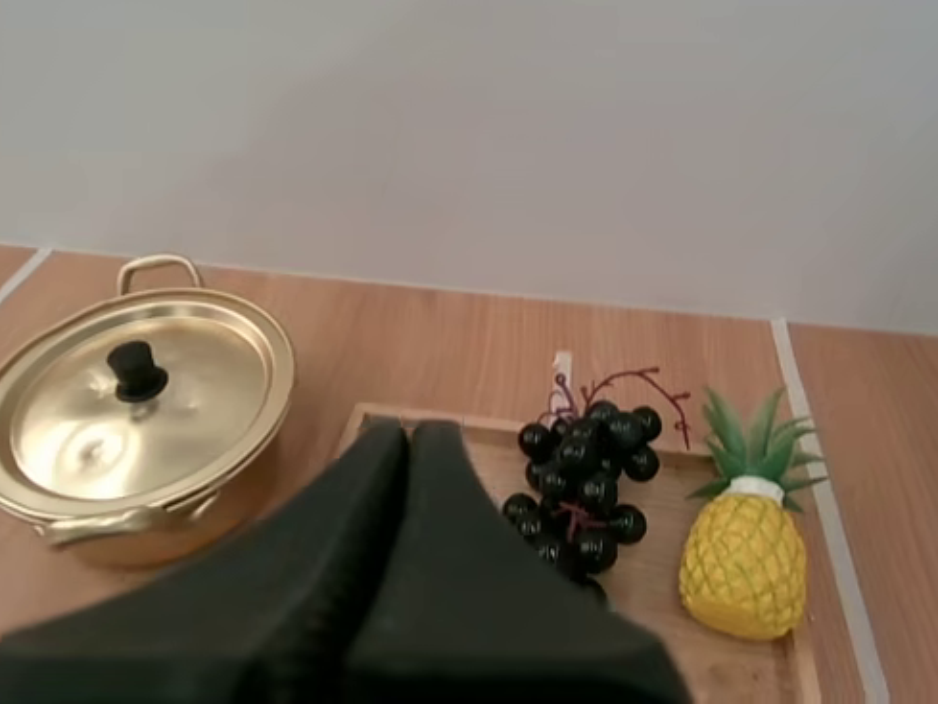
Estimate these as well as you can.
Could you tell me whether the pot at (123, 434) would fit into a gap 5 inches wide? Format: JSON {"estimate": false}
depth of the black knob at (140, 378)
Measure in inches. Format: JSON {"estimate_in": 15.8}
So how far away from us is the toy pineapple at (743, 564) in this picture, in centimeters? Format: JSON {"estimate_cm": 34.7}
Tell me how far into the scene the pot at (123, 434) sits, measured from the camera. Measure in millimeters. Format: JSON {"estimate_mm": 389}
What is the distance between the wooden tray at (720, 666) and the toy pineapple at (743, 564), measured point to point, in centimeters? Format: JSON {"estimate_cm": 6.0}
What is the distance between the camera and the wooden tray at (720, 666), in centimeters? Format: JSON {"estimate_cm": 36.3}
